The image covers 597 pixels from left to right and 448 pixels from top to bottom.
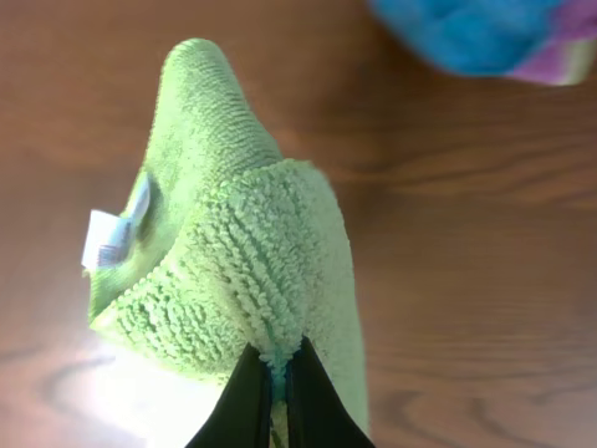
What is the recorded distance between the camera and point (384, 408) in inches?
14.78

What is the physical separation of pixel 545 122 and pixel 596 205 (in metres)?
0.09

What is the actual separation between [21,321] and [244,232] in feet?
1.30

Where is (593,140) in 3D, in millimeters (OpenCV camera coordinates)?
(257, -74, 367)

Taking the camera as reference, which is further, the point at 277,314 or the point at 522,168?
the point at 522,168

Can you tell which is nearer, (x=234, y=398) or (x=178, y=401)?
(x=234, y=398)

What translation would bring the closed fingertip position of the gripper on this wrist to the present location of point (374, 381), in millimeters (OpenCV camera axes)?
(76, 109, 279)

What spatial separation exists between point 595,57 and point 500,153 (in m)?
0.11

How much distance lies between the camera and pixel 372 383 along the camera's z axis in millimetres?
374

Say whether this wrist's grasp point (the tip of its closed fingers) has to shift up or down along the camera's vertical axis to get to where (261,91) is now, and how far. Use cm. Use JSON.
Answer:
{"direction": "up", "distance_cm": 15.6}

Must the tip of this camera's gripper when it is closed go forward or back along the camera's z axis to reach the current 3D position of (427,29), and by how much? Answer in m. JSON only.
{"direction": "forward", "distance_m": 0.218}

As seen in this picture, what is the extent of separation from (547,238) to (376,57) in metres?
0.22

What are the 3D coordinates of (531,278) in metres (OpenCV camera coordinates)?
(0.206, 0.048, 0.371)

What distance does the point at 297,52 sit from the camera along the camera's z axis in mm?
365

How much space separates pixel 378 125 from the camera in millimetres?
367

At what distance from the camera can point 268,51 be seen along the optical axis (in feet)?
1.20

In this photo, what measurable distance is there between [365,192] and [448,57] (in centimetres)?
12.5

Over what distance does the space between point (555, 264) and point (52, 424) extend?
0.49 metres

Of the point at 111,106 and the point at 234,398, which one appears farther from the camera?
the point at 111,106

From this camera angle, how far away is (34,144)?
0.37m

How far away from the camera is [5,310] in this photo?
1.225ft

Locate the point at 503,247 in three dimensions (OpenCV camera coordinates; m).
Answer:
(0.181, 0.020, 0.370)

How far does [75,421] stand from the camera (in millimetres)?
377

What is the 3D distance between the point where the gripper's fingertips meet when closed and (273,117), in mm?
303

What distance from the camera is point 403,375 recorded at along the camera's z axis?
37.4 centimetres
